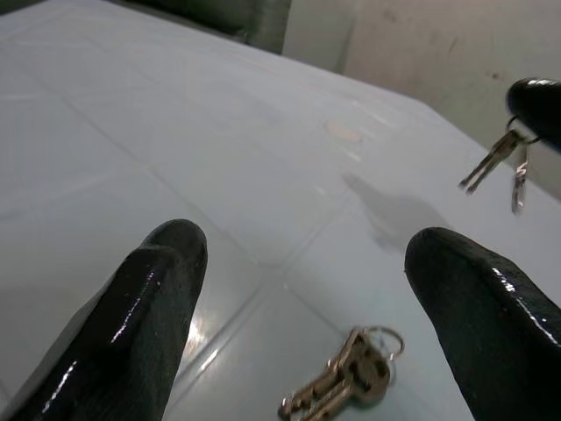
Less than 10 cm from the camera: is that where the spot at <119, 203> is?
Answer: No
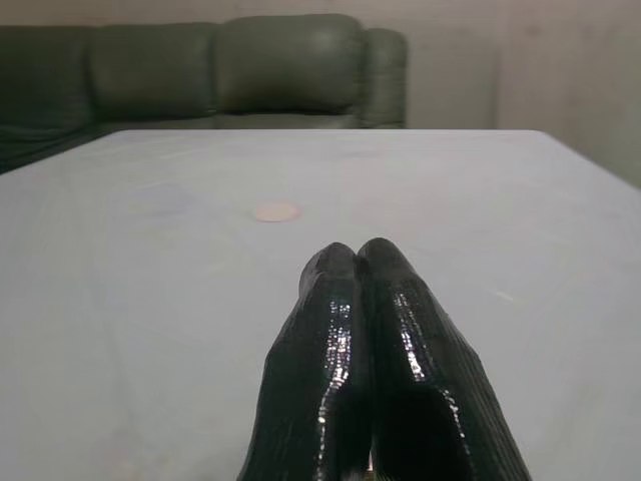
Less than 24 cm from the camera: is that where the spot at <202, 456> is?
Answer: Yes
